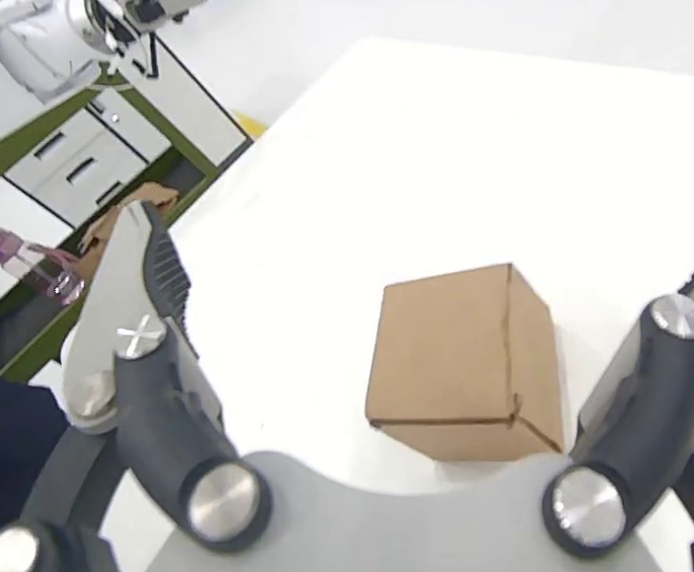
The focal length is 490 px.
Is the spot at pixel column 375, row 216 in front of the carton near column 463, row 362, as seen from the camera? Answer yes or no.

no

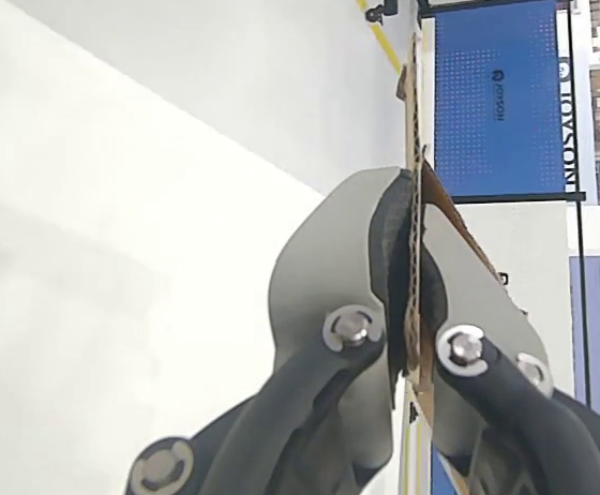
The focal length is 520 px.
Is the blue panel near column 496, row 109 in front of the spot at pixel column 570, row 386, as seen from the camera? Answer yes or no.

no

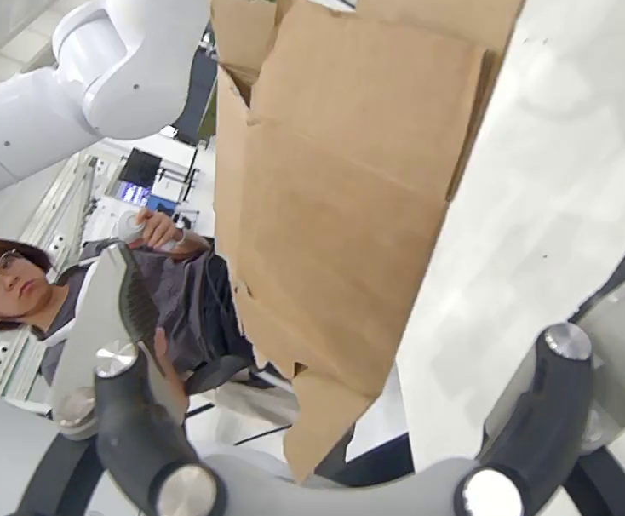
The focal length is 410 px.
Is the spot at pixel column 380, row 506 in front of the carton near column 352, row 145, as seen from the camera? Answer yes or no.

yes

